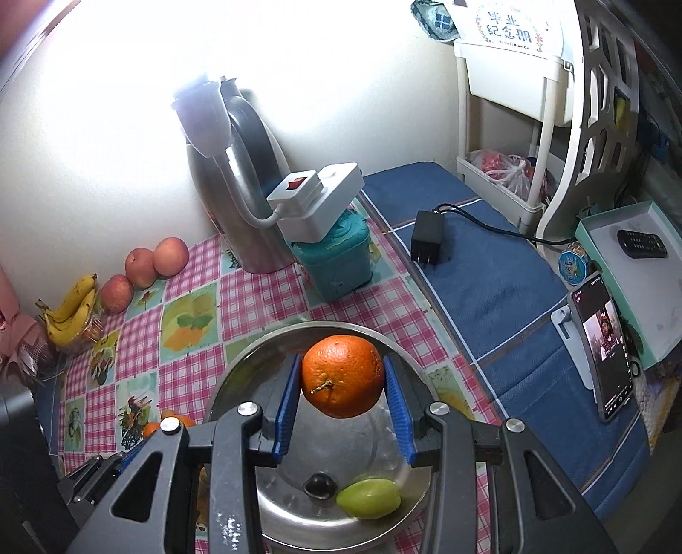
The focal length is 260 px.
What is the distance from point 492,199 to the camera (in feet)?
1.435

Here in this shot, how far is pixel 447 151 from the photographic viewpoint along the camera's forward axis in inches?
19.52

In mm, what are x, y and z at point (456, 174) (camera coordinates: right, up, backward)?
(287, 292, -549)

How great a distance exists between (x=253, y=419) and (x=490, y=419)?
238mm

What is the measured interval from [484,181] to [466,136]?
0.349 ft

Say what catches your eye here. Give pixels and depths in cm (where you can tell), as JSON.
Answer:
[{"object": "dark fruit", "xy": [318, 486], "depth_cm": 18.6}, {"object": "phone", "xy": [605, 358]}, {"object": "green fruit", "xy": [369, 497], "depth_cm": 16.3}, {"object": "bowl", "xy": [239, 362], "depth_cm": 26.2}]

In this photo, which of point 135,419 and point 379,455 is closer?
point 379,455

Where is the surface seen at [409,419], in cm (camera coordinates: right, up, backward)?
(2.2, -4.0, -7.3)

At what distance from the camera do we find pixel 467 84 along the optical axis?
341 mm

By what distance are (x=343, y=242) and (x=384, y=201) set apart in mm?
210

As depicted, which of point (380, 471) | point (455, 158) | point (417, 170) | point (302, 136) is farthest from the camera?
point (455, 158)

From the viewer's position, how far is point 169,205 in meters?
0.398

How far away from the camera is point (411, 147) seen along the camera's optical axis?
476 millimetres

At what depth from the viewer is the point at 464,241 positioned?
1.125ft

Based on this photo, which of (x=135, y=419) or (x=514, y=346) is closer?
(x=514, y=346)

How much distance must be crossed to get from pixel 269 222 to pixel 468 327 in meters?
0.237

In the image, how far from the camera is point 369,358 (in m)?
0.110

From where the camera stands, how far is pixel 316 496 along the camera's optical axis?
183 mm
